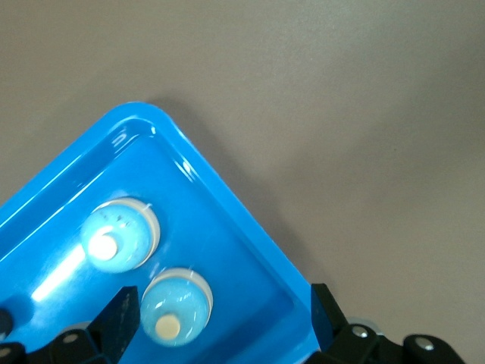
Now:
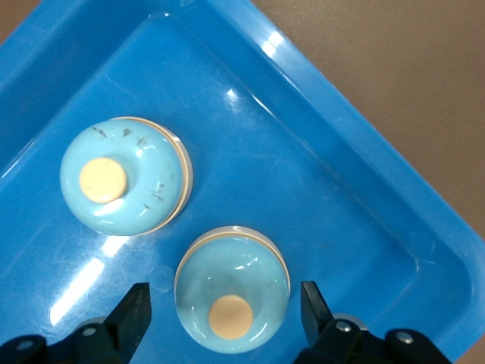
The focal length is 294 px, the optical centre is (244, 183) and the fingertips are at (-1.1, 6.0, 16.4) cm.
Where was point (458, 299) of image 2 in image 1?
[306, 329]
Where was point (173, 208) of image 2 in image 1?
[144, 258]
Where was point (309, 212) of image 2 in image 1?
[230, 265]
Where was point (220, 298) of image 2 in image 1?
[163, 315]
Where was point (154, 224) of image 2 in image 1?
[132, 267]
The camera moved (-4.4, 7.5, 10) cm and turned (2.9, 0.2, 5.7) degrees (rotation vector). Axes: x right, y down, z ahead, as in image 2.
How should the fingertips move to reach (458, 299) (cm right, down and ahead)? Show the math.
Match in image 1: (306, 329)
Lens distortion: small
Corrected for the turn = (306, 329) rotated by (-2.9, -0.2, -5.7) degrees = (322, 341)
Shift in x = 322 - 458 = -136 px
Pixels from centre = 322 - 244 = 78 px
Depth = (focal length * move right - pixels from centre * move ahead) / shift = (294 * (-4.4) - 78 * 10) / (-136) = (-1293.6 - 780) / (-136) = -2073.6 / (-136) = 15.2 cm
Right of the camera: about 11.2 cm
Down from the camera: about 6.1 cm
Offset = (right, down, depth) - fingertips = (11.2, 6.1, 15.2) - (-1.1, 6.0, 16.4) = (12.3, 0.1, -1.2) cm
Between the fingers? no
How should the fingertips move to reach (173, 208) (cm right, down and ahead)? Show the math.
Match in image 1: (144, 258)
Lens distortion: small
Corrected for the turn = (144, 258) rotated by (-2.9, -0.2, -5.7) degrees = (150, 284)
Shift in y = 284 - 208 = 76 px
Pixels from centre = 284 - 183 = 101 px
Depth = (focal length * move down - pixels from centre * move ahead) / shift = (294 * 7.5 - 101 * 10) / 76 = (2205 - 1010) / 76 = 1195 / 76 = 15.7 cm
Right of the camera = (x - centre x) * depth / focal length = (173 - 244) * 15.7 / 294 = -3.8 cm
Down from the camera = (y - centre y) * depth / focal length = (208 - 183) * 15.7 / 294 = 1.3 cm
Offset = (right, down, depth) - fingertips = (-3.8, 1.3, 15.7) - (-1.1, 6.0, 16.4) = (-2.7, -4.7, -0.7) cm
Between the fingers? no
